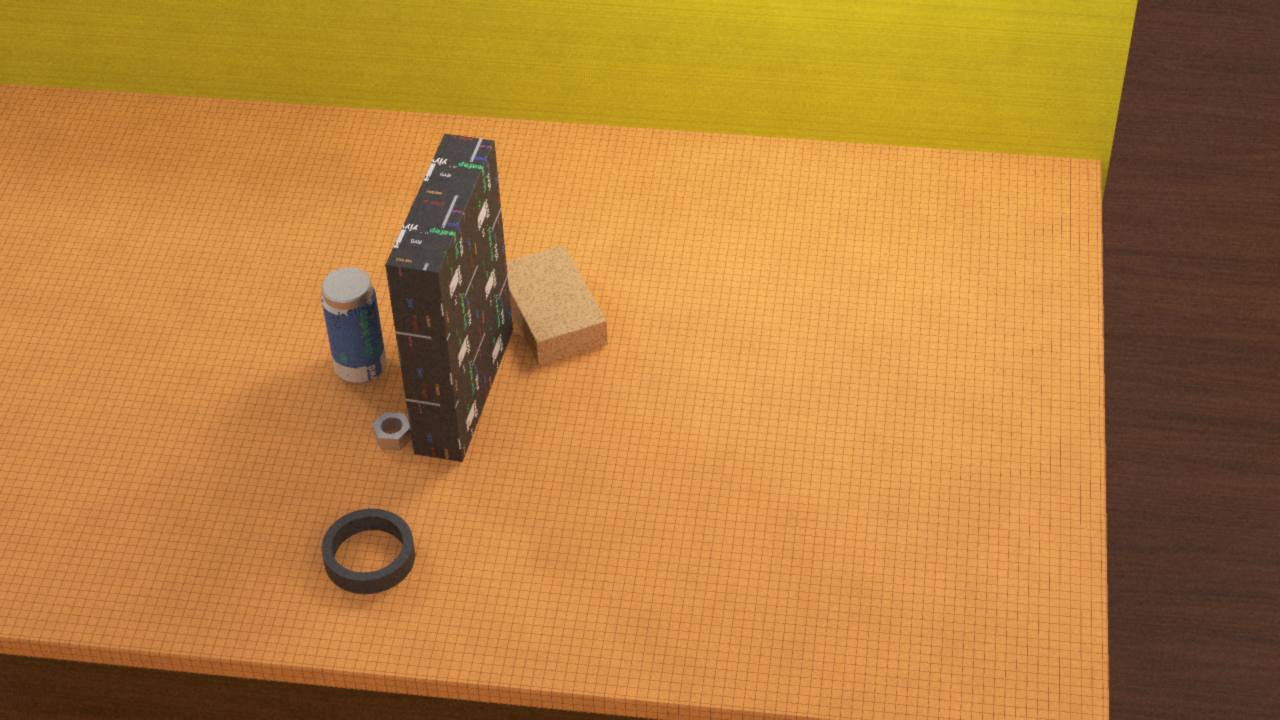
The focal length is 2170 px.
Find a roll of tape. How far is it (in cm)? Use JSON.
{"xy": [371, 578], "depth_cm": 227.9}
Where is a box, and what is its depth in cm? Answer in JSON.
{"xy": [554, 305], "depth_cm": 252.9}
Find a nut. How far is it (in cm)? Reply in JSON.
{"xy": [392, 424], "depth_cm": 244.9}
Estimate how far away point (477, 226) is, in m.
2.327
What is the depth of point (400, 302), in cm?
224.9
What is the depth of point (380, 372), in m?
2.505
